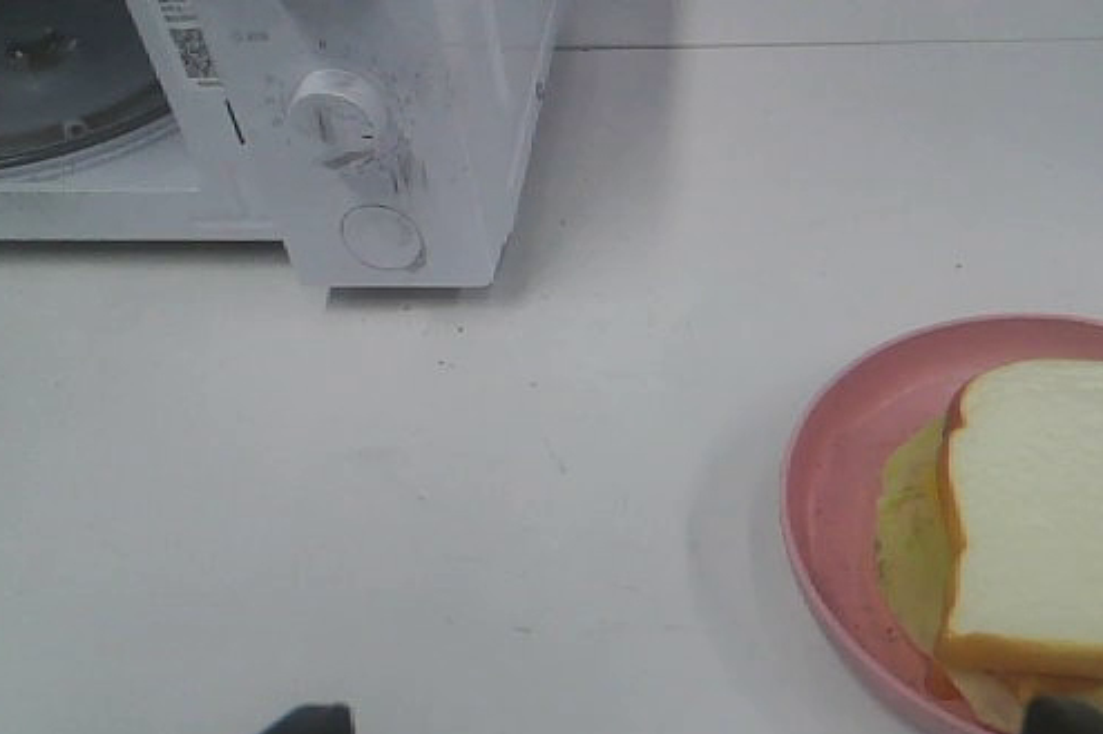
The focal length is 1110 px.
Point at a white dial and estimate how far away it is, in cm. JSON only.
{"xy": [338, 110], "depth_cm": 43.8}
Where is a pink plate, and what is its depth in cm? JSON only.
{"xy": [898, 389], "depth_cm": 47.5}
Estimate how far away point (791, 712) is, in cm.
39.5
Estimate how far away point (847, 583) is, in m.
0.427
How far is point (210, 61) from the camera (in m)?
0.442
